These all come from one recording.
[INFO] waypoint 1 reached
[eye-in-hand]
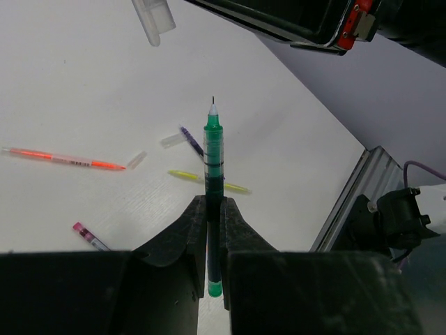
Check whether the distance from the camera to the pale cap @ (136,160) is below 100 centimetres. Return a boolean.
True

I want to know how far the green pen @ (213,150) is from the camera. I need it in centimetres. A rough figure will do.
Approximately 13 centimetres.

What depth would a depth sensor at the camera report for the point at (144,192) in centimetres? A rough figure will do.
Somewhere near 39 centimetres.

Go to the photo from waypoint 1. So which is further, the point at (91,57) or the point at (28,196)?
The point at (91,57) is further.

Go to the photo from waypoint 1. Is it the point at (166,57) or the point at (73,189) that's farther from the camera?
It would be the point at (166,57).

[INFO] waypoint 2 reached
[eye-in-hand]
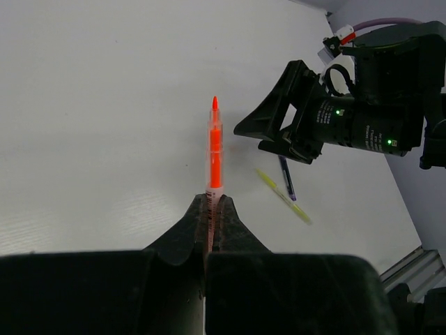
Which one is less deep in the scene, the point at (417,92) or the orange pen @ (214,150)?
The orange pen @ (214,150) is closest.

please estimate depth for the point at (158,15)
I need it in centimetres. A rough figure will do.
The camera is 46 centimetres from the point at (158,15).

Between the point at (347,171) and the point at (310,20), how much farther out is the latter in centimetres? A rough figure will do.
by 14 centimetres

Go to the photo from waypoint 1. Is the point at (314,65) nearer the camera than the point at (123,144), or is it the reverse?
It's the point at (123,144).

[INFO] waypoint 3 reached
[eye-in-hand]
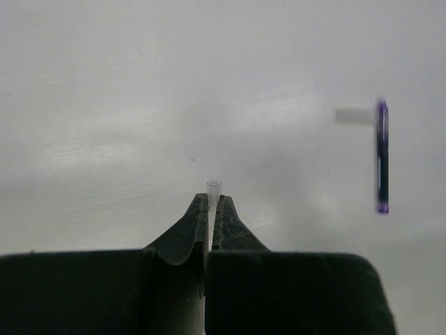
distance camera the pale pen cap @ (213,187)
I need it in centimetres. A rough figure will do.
About 26 centimetres.

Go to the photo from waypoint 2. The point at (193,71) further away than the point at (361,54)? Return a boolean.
True

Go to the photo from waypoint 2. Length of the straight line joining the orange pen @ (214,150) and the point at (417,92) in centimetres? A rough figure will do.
My estimate is 21 centimetres.

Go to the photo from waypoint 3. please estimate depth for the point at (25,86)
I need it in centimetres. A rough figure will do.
Its depth is about 23 centimetres.

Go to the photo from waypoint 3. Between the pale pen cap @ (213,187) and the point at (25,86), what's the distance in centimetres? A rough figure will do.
Close to 18 centimetres.

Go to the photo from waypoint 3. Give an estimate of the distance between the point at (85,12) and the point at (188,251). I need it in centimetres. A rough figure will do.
About 25 centimetres apart.

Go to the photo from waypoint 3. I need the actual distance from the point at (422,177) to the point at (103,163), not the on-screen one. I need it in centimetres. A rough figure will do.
~32 centimetres

